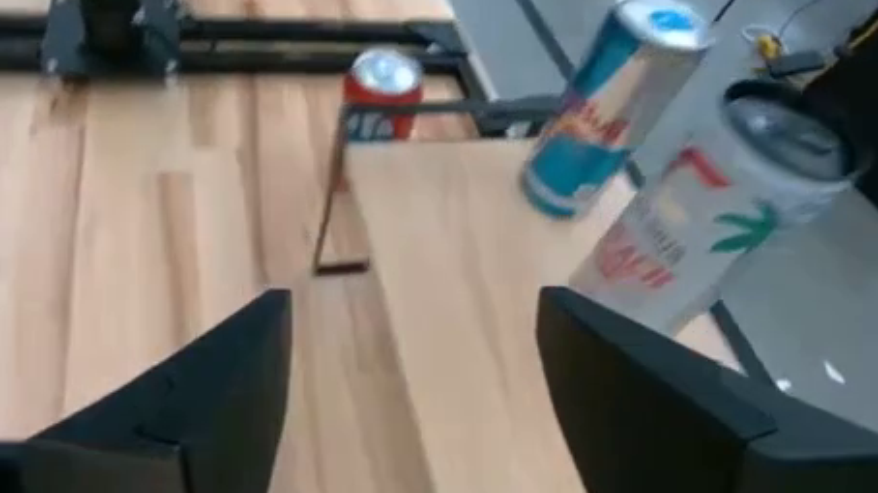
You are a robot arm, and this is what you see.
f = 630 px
forward reach from the jaw tips to the red can: 40.2 cm.
